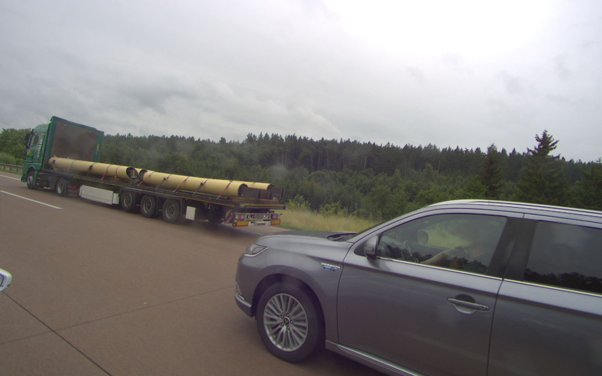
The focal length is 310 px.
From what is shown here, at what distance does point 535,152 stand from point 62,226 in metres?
43.4

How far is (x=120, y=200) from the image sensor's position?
1223 centimetres

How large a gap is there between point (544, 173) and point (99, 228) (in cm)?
4179

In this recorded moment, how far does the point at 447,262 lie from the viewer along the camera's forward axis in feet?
9.13

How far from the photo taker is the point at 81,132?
16.3 m

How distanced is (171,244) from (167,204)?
4018 mm

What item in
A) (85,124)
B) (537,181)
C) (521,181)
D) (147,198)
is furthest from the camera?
(521,181)

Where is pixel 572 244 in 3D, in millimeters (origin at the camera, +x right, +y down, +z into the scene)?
(1809, 311, 2070)

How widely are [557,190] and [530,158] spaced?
4.34 meters

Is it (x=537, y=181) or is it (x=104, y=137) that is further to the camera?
(x=537, y=181)

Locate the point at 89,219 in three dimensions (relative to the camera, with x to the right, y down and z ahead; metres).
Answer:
(-6.37, 0.67, 9.27)

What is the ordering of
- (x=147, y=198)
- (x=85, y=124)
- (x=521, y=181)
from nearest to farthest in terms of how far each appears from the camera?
(x=147, y=198), (x=85, y=124), (x=521, y=181)

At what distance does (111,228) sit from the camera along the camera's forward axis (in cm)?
846

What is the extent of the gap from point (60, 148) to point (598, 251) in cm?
1981

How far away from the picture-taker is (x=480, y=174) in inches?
1651

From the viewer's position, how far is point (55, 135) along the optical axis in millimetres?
15750

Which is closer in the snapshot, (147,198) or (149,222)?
(149,222)

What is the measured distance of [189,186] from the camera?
10885 millimetres

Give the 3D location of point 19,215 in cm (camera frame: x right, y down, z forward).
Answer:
(-779, 49, 851)

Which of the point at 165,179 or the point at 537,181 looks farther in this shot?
the point at 537,181

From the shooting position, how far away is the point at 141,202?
11742mm

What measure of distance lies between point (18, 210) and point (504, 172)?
47282 millimetres

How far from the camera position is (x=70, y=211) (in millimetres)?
10551
